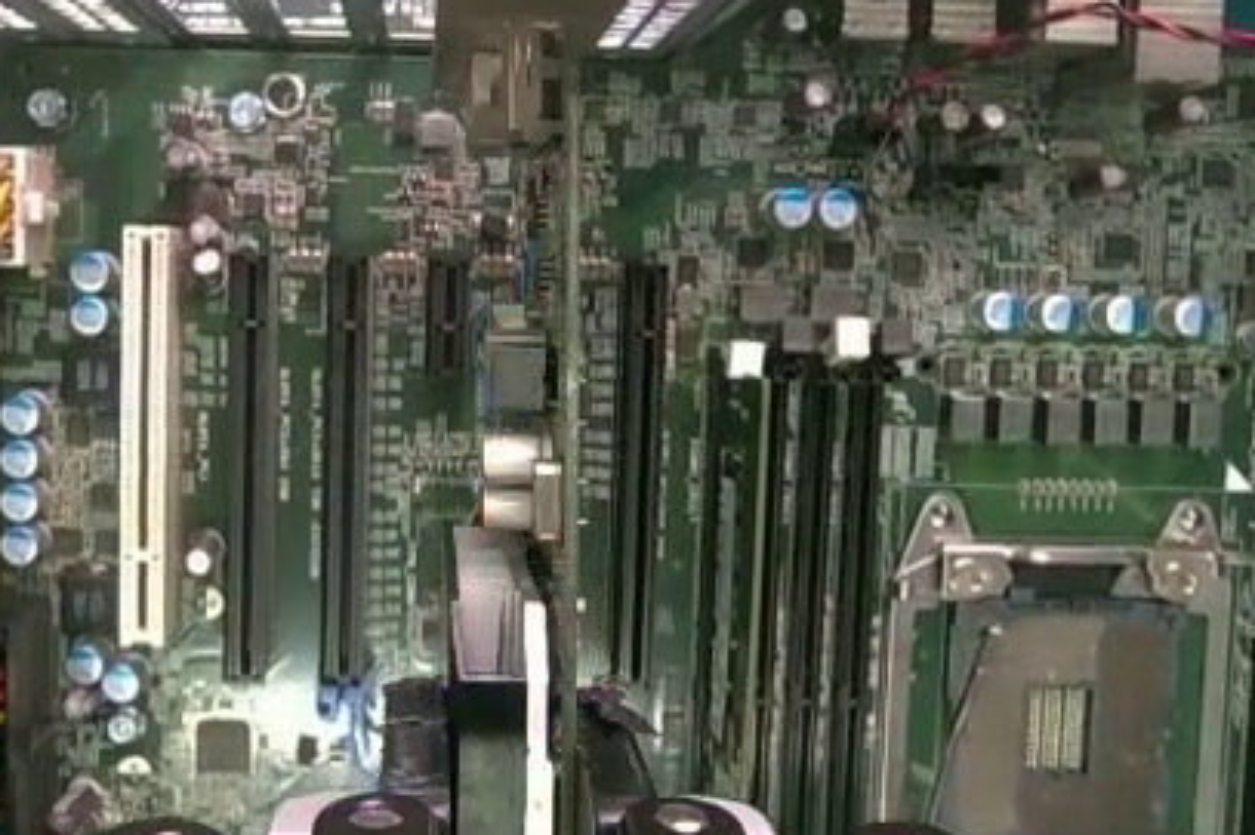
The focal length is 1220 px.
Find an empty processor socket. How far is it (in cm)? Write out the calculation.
Position in the image: (1056, 713)
Opposite edges: (887, 668), (1226, 680)
Size in the image = sqrt((1226 - 887)**2 + (680 - 668)**2) = 339 px
Actual size ~ 7.6 cm
Distance from the camera = focal length * actual size / size in the image = 1220 * 7.6 / 339 = 27.4 cm
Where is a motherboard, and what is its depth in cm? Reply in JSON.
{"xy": [920, 266], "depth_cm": 25.9}
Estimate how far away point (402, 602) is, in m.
0.261
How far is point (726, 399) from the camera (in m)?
0.257
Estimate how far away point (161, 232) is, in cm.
24.2
